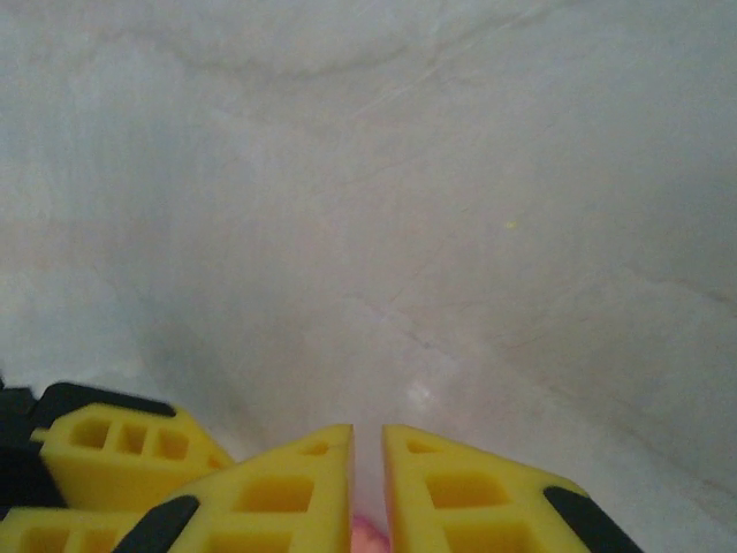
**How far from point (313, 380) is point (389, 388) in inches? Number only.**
1.2

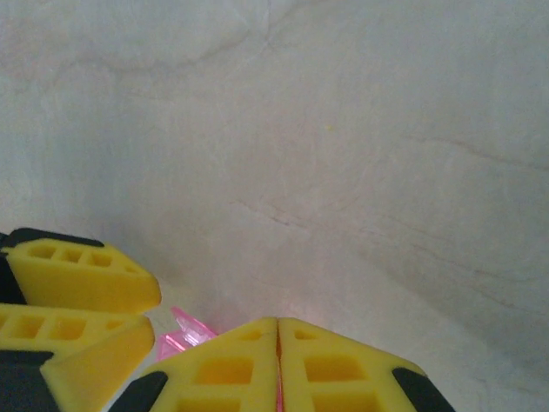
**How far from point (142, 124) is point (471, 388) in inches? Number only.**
7.1

